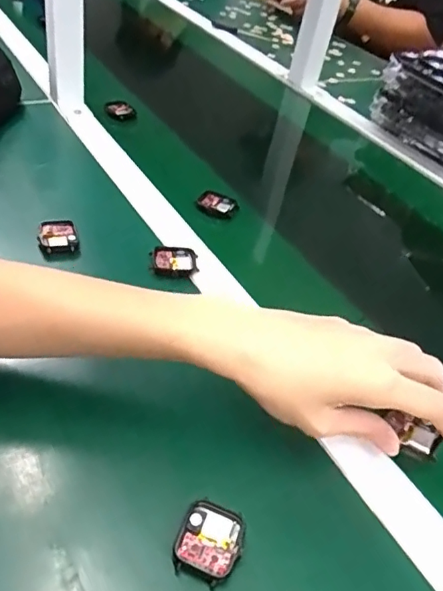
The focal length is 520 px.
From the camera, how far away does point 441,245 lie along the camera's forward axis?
84.8 centimetres

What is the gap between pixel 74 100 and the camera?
0.730 metres

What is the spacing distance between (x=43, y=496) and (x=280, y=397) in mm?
166

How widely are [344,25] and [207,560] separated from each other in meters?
1.251

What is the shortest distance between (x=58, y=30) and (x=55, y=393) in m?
0.473

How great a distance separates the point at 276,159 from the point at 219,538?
0.847 metres

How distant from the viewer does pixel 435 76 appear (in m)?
0.800

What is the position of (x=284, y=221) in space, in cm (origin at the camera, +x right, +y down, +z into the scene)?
(22.2, -26.3, 190.5)

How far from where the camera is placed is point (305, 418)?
0.343m

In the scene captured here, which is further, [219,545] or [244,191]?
[244,191]

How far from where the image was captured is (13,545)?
303mm

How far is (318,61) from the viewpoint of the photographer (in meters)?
0.923

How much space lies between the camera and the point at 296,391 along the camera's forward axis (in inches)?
13.13

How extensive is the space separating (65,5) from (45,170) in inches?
7.70

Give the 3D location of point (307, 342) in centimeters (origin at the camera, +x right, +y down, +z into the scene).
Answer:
(5.5, 3.1, 34.4)

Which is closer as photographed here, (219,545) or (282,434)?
(219,545)

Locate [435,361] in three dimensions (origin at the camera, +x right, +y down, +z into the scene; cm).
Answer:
(14.9, 4.7, 37.4)

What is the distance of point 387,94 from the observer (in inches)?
33.09

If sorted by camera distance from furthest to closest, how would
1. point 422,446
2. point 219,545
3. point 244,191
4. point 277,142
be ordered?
point 244,191 > point 277,142 > point 422,446 > point 219,545

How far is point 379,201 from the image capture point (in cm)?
93.7

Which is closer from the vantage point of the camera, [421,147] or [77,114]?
[77,114]

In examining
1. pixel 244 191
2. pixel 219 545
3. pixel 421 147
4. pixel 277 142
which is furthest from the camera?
pixel 244 191

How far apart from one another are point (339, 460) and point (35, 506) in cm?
20.4
